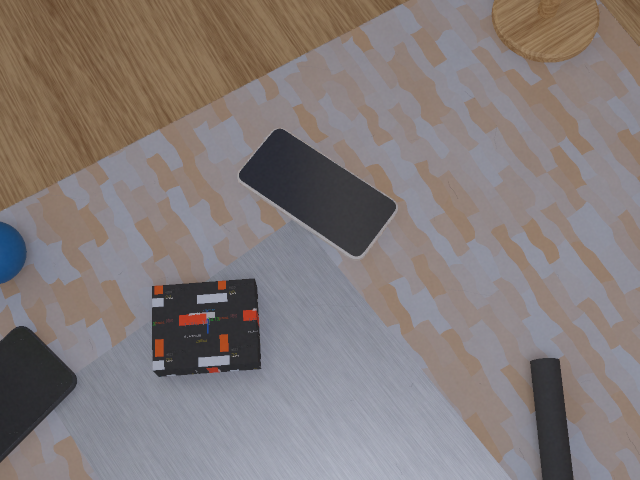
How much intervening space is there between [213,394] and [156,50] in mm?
1061

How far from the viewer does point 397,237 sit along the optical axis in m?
0.772

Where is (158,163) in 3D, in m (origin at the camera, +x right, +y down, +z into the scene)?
(-0.154, -0.073, 0.801)

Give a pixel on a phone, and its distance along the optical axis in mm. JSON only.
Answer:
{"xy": [318, 193], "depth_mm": 779}

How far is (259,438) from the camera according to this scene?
2.333 ft

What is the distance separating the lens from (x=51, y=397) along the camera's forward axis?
28.24 inches

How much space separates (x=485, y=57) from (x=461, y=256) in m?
0.212

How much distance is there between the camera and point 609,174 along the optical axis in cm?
79.1

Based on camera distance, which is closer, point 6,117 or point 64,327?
point 64,327

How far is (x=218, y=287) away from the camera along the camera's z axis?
728 mm

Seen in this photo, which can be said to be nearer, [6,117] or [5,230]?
[5,230]

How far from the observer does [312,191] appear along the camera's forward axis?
78.0cm

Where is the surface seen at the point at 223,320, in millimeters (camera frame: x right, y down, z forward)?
(-82, 69, 718)

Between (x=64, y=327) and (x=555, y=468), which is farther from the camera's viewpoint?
(x=64, y=327)

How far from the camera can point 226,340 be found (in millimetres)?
712

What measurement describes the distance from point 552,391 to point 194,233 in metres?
0.344

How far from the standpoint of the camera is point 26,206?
2.585ft

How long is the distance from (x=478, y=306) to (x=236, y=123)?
288 millimetres
